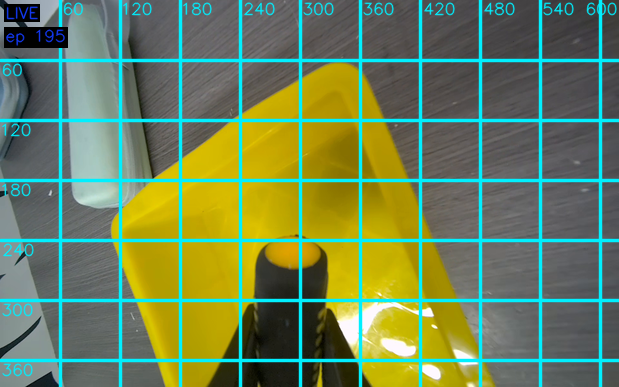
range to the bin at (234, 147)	10 cm
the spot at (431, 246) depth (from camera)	8 cm
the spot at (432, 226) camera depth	14 cm
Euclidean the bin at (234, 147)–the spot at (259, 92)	9 cm
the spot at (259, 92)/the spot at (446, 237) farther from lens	the spot at (259, 92)
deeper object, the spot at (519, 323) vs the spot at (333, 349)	the spot at (519, 323)
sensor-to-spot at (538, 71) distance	11 cm
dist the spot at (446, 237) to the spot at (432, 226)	1 cm
